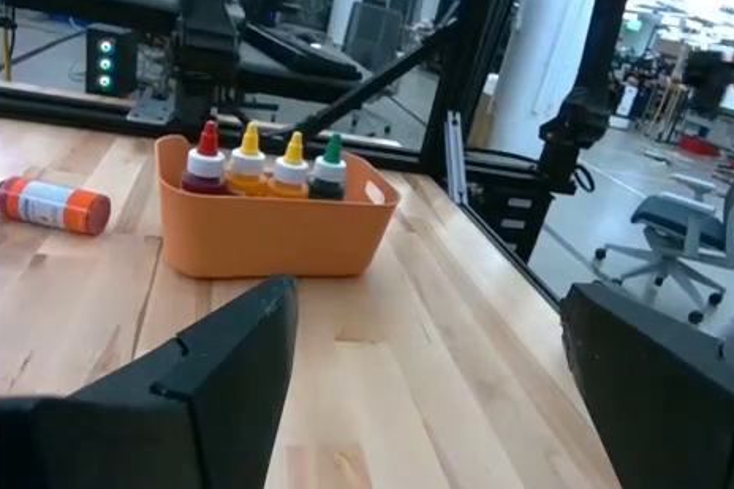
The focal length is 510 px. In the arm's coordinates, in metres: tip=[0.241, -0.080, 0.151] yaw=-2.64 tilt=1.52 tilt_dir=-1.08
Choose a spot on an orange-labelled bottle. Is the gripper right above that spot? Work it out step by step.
Orange-labelled bottle: at (41, 203)
Going straight down, the gripper lands: below the picture
Offset right in the picture ≈ -0.271 m
Offset up in the picture ≈ 0.301 m
Picture right, in the arm's axes = (cos(yaw), sin(yaw)) = (cos(-2.64), sin(-2.64)) = (-0.877, -0.481)
Picture up, in the arm's axes = (-sin(yaw), cos(yaw)) = (0.481, -0.877)
Move = offset right × picture right + offset up × picture up = -0.271 × (-0.877, -0.481) + 0.301 × (0.481, -0.877) = (0.382, -0.134) m
New position = tip + move = (0.241, -0.080) + (0.382, -0.134) = (0.623, -0.214) m
Length of the move = √(0.382² + (-0.134)²) = 0.405 m
Lined up (within 0.02 m)? 0.405 ≥ 0.02, so no
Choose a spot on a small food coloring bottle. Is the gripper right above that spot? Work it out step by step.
Small food coloring bottle: at (287, 185)
Going straight down, the gripper lands: below the picture
Offset right in the picture ≈ -0.075 m
Offset up in the picture ≈ 0.330 m
Picture right, in the arm's axes = (cos(yaw), sin(yaw)) = (cos(-2.64), sin(-2.64)) = (-0.877, -0.481)
Picture up, in the arm's axes = (-sin(yaw), cos(yaw)) = (0.481, -0.877)
Move = offset right × picture right + offset up × picture up = -0.075 × (-0.877, -0.481) + 0.330 × (0.481, -0.877) = (0.225, -0.253) m
New position = tip + move = (0.241, -0.080) + (0.225, -0.253) = (0.466, -0.333) m
Length of the move = √(0.225² + (-0.253)²) = 0.339 m
Lined up (within 0.02 m)? 0.339 ≥ 0.02, so no
